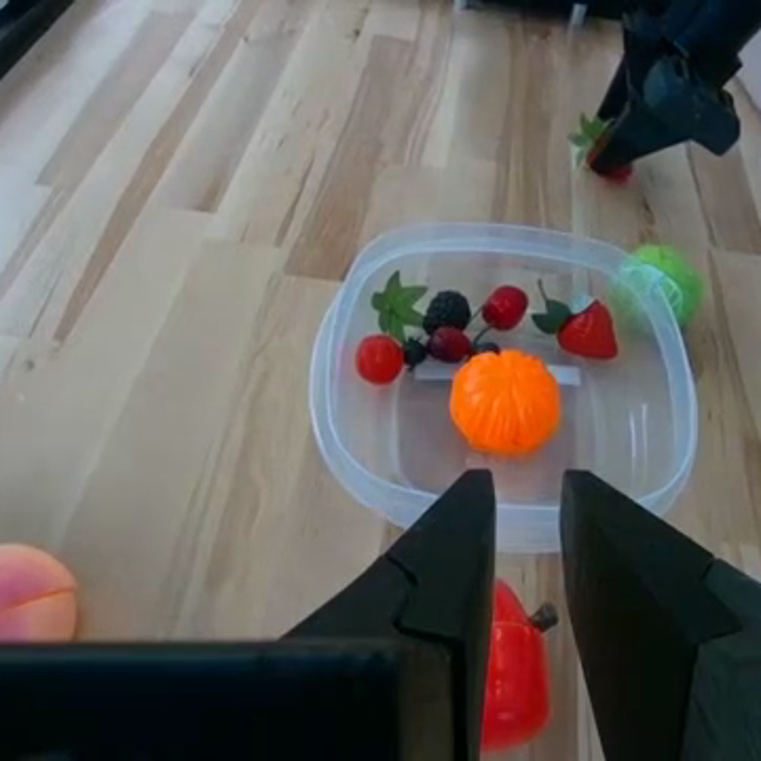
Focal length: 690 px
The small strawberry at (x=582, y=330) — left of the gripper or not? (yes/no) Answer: no
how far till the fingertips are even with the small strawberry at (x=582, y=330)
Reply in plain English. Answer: Only counting the approach direction, the small strawberry at (x=582, y=330) is forward of the fingertip plane by 25 centimeters.
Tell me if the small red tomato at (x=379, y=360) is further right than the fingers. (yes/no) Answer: no
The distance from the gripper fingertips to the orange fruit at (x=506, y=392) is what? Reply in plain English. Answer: The orange fruit at (x=506, y=392) lies roughly 20 centimeters from the fingertips.
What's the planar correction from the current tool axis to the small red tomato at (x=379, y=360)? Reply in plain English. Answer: The alignment correction needed for the small red tomato at (x=379, y=360) in the gripper frame is 6 centimeters left and 5 centimeters down.
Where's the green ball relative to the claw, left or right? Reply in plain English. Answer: The green ball is positioned to the gripper's right.
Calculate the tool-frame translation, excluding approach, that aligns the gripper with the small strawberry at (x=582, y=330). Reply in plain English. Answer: Aligning the claw with the small strawberry at (x=582, y=330) in the gripper's frame takes 4 centimeters right and 4 centimeters down.
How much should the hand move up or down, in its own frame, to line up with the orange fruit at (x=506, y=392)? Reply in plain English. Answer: The up/down move of the end effector in its own frame that lines it up with the orange fruit at (x=506, y=392) is 5 centimeters down.
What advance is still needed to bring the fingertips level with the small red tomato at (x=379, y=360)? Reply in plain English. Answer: Along the tool axis, the small red tomato at (x=379, y=360) sits beyond the tool tip by 23 centimeters.
